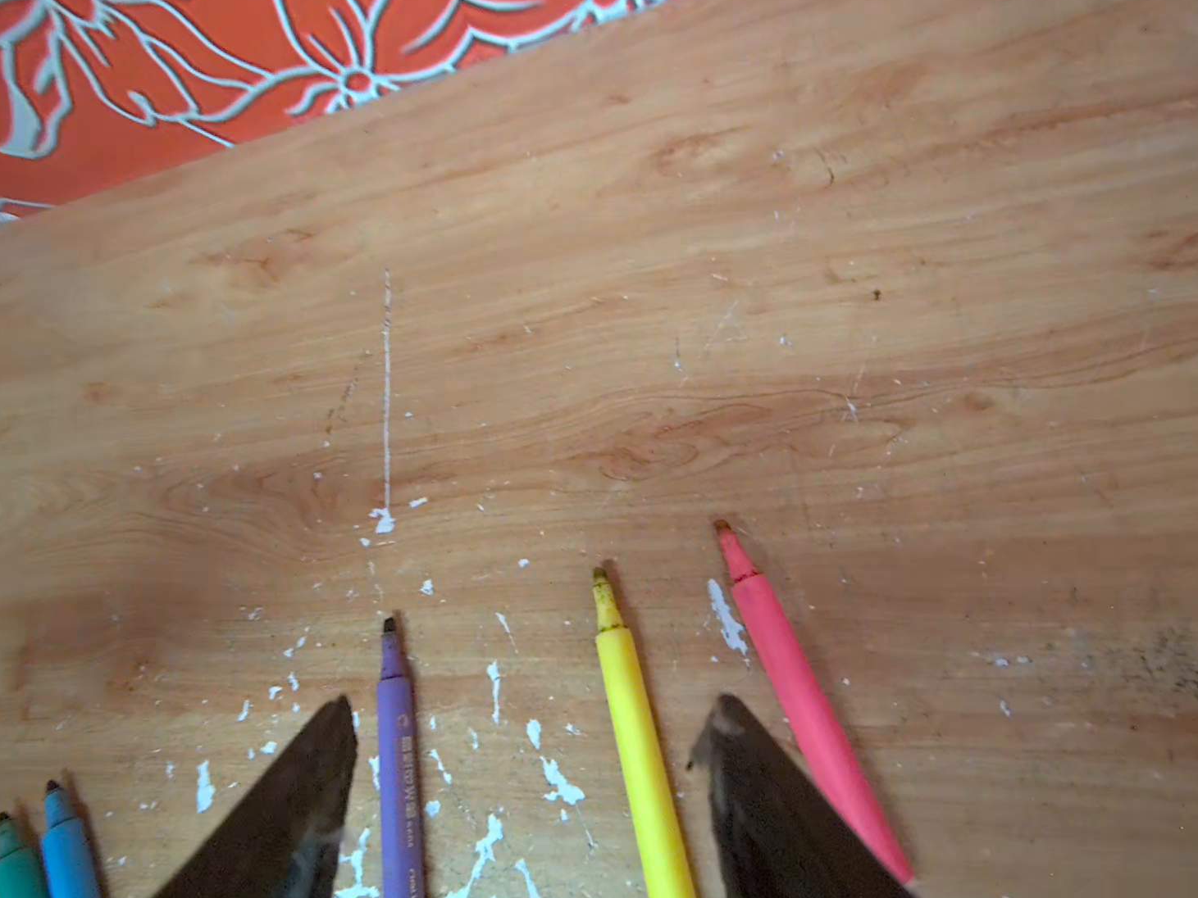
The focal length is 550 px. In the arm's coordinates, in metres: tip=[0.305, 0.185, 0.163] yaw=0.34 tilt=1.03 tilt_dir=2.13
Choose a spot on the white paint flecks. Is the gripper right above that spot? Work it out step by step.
White paint flecks: pixel (558, 777)
Spot straight below the gripper: (651, 736)
Offset right in the picture ≈ -0.039 m
Offset up in the picture ≈ -0.013 m
Picture right, in the arm's axes = (cos(yaw), sin(yaw)) = (cos(0.34), sin(0.34)) = (0.943, 0.333)
Picture up, in the arm's axes = (-sin(yaw), cos(yaw)) = (-0.333, 0.943)
Move = offset right × picture right + offset up × picture up = -0.039 × (0.943, 0.333) + (-0.013) × (-0.333, 0.943) = (-0.032, -0.025) m
Goal = tip + move = (0.305, 0.185) + (-0.032, -0.025) = (0.273, 0.160) m
Length of the move = √((-0.032)² + (-0.025)²) = 0.041 m
Lined up (within 0.02 m)? 0.041 ≥ 0.02, so no
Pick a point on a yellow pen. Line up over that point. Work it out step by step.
Yellow pen: pixel (640, 769)
Spot straight below the gripper: (651, 736)
Offset right in the picture ≈ -0.005 m
Offset up in the picture ≈ -0.010 m
Picture right, in the arm's axes = (cos(yaw), sin(yaw)) = (cos(0.34), sin(0.34)) = (0.943, 0.333)
Picture up, in the arm's axes = (-sin(yaw), cos(yaw)) = (-0.333, 0.943)
Move = offset right × picture right + offset up × picture up = -0.005 × (0.943, 0.333) + (-0.010) × (-0.333, 0.943) = (-0.001, -0.011) m
Goal = tip + move = (0.305, 0.185) + (-0.001, -0.011) = (0.304, 0.174) m
Length of the move = √((-0.001)² + (-0.011)²) = 0.011 m
Lined up before moving (within 0.02 m)? 0.011 < 0.02, so yes
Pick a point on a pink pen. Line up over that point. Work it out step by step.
Pink pen: pixel (802, 702)
Spot straight below the gripper: (651, 736)
Offset right in the picture ≈ 0.054 m
Offset up in the picture ≈ 0.009 m
Picture right, in the arm's axes = (cos(yaw), sin(yaw)) = (cos(0.34), sin(0.34)) = (0.943, 0.333)
Picture up, in the arm's axes = (-sin(yaw), cos(yaw)) = (-0.333, 0.943)
Move = offset right × picture right + offset up × picture up = 0.054 × (0.943, 0.333) + 0.009 × (-0.333, 0.943) = (0.048, 0.026) m
Goal = tip + move = (0.305, 0.185) + (0.048, 0.026) = (0.353, 0.211) m
Length of the move = √(0.048² + 0.026²) = 0.055 m
Lined up before moving (within 0.02 m)? 0.055 ≥ 0.02, so no
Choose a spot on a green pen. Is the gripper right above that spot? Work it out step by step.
Green pen: pixel (13, 872)
Spot straight below the gripper: (651, 736)
Offset right in the picture ≈ -0.307 m
Offset up in the picture ≈ -0.048 m
Picture right, in the arm's axes = (cos(yaw), sin(yaw)) = (cos(0.34), sin(0.34)) = (0.943, 0.333)
Picture up, in the arm's axes = (-sin(yaw), cos(yaw)) = (-0.333, 0.943)
Move = offset right × picture right + offset up × picture up = -0.307 × (0.943, 0.333) + (-0.048) × (-0.333, 0.943) = (-0.274, -0.147) m
Goal = tip + move = (0.305, 0.185) + (-0.274, -0.147) = (0.031, 0.038) m
Length of the move = √((-0.274)² + (-0.147)²) = 0.311 m
Lined up (within 0.02 m)? 0.311 ≥ 0.02, so no
